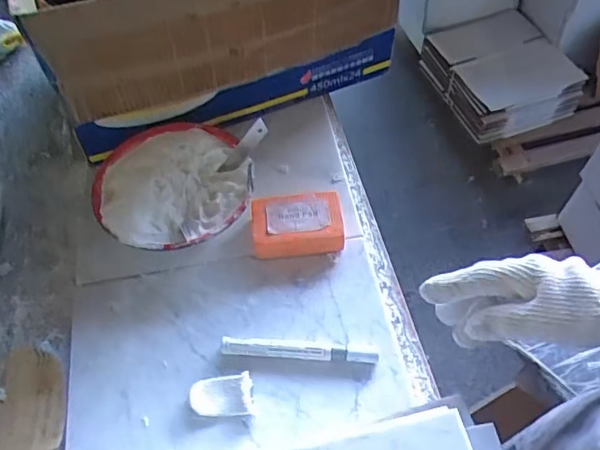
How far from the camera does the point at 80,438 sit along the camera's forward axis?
1.484 ft

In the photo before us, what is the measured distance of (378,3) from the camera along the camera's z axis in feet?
2.124

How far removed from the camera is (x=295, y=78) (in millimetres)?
660

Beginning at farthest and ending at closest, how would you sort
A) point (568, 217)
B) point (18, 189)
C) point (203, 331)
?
point (568, 217), point (18, 189), point (203, 331)

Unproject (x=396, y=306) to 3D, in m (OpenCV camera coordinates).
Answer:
(0.097, 0.083, 0.532)

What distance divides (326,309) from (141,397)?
0.188m

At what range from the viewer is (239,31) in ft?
1.863

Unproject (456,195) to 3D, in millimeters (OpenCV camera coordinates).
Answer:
(475, -89, 1592)

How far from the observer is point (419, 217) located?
1.562 metres

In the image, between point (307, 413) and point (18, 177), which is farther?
point (18, 177)

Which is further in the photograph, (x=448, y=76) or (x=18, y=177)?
(x=448, y=76)

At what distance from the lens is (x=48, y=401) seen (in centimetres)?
47.5

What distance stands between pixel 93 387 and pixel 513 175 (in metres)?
1.377

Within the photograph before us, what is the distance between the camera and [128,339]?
0.508 m

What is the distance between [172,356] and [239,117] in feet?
1.038

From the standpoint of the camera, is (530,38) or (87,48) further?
(530,38)

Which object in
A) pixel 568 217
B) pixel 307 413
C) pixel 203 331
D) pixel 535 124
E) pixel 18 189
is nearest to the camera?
pixel 307 413

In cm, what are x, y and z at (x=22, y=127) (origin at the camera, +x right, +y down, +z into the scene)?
(-37.2, -13.0, 70.4)

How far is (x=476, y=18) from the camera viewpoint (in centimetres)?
179.0

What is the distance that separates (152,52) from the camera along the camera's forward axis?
551 millimetres

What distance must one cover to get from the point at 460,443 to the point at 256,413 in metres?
0.186

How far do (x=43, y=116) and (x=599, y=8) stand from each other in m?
1.606

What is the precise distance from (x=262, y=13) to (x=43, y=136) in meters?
0.339
